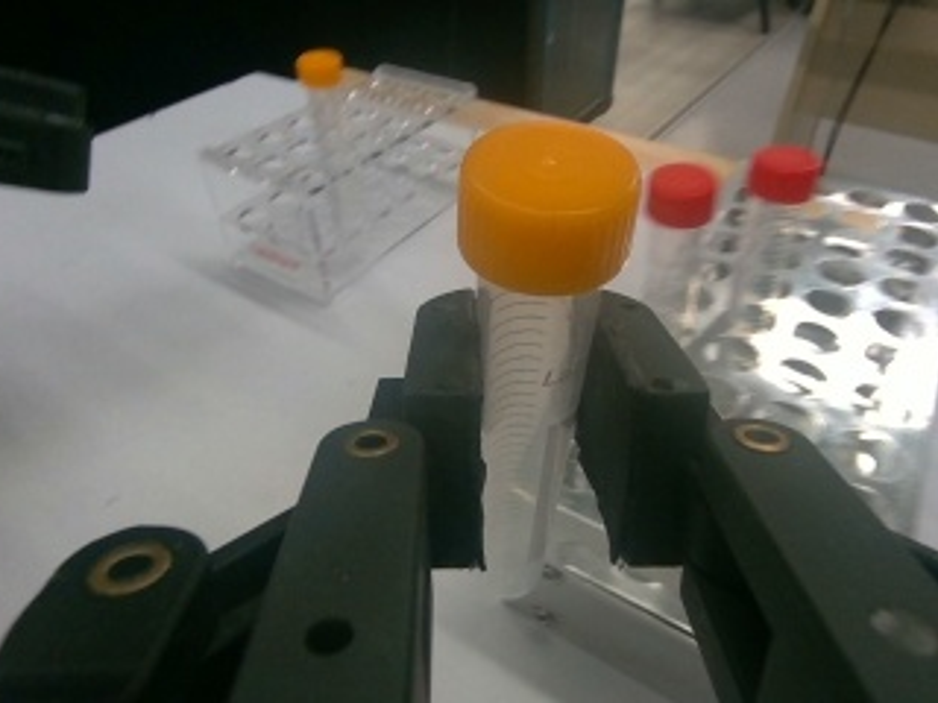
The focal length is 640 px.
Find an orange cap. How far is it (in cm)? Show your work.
Position in the image: (549, 180)
Edges: (461, 209), (634, 209)
Size in the image = 634 − 461 = 173 px
True size ≈ 1.8 cm
Distance = focal length × true size / size in the image = 640 × 1.8 / 173 = 6.7 cm
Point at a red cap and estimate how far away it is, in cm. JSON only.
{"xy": [678, 186], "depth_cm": 18.4}
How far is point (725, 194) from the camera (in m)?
0.307
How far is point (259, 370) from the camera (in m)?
0.321
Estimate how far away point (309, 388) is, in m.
0.312
